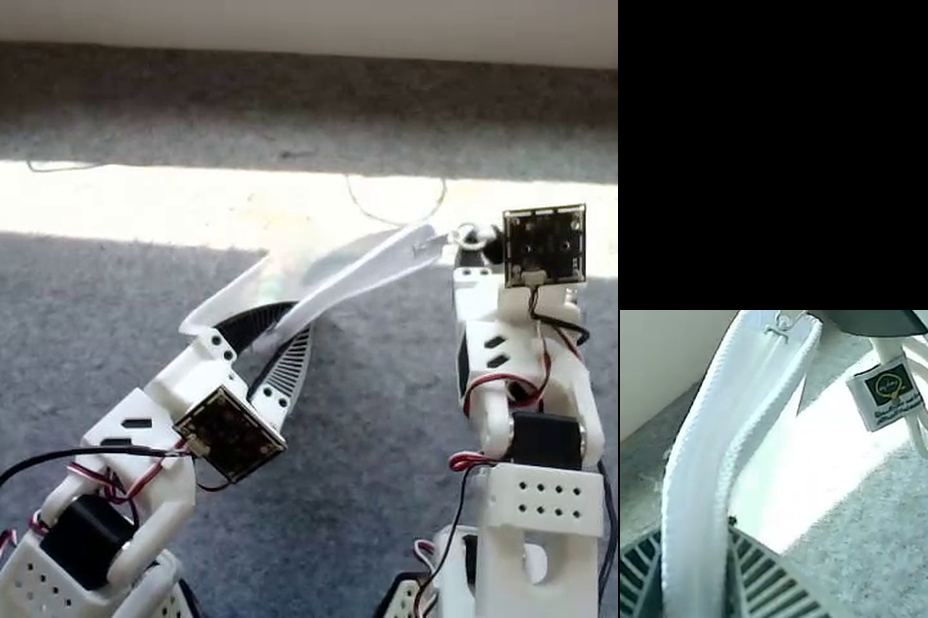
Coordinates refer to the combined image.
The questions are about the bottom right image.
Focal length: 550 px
Measure the surface at (883, 334) to the surface at (680, 585), straight line. Give it in mm.
109
How far is the surface at (904, 534) from where the picture was taken (mm)?
350
Which is nearer to us in this shot, the surface at (917, 476) or the surface at (807, 600)?
surface at (807, 600)
Which one is closer to the lens, the surface at (680, 585) or the surface at (867, 612), in this image?
surface at (680, 585)
How far do you reckon the surface at (917, 476) is from the surface at (867, 612) (mm)?
110
How much distance lies between the surface at (852, 450) and the surface at (807, 600), point to point (mm)?
330
